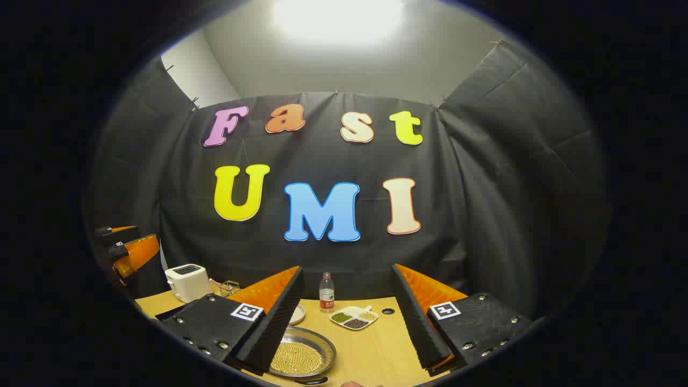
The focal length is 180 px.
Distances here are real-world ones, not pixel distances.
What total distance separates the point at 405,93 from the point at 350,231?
247.2 centimetres

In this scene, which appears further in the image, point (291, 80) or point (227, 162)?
point (291, 80)

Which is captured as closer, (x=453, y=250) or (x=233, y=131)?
(x=453, y=250)

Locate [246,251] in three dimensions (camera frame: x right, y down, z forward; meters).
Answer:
(-0.478, 0.300, 0.707)

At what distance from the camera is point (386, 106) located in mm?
969

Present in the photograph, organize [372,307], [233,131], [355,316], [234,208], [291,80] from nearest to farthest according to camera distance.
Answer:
[355,316], [372,307], [234,208], [233,131], [291,80]

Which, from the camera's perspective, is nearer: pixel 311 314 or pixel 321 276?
pixel 311 314

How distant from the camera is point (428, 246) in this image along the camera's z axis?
756 mm

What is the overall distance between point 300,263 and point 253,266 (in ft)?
0.794

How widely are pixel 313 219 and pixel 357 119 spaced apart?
0.688 meters

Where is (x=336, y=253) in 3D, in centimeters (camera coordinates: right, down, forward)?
(-4.0, 29.2, 75.8)

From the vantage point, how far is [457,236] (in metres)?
0.695

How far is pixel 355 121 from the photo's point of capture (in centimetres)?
91.9

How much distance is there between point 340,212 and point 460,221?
59.7 cm

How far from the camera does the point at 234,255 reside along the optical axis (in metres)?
0.691

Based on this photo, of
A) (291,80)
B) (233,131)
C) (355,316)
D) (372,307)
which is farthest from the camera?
(291,80)

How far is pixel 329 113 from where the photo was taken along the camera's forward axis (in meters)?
0.915

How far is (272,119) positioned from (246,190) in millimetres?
500

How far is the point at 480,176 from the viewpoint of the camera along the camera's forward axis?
61.7cm

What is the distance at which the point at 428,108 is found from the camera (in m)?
0.981

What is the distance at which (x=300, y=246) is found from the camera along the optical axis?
29.66 inches

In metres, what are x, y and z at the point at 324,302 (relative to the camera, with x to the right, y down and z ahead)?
(-0.081, 0.479, 0.574)

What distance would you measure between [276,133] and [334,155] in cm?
36.7
